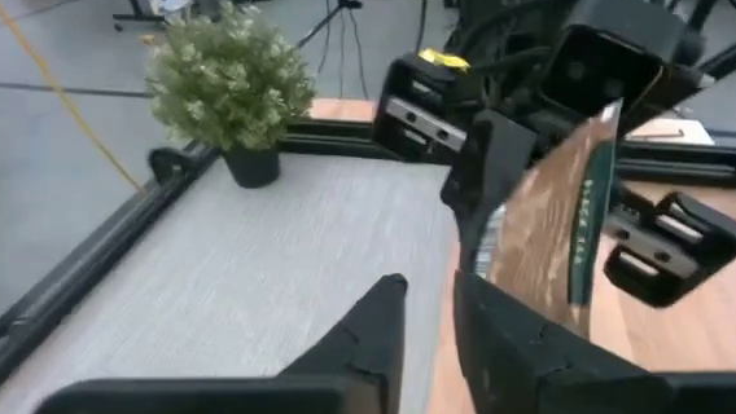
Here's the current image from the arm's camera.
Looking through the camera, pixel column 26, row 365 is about 386 millimeters away.
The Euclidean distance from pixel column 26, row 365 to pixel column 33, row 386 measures 27 millimeters.
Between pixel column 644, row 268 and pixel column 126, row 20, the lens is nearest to pixel column 644, row 268.
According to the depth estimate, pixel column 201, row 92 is 444 millimeters from the camera.
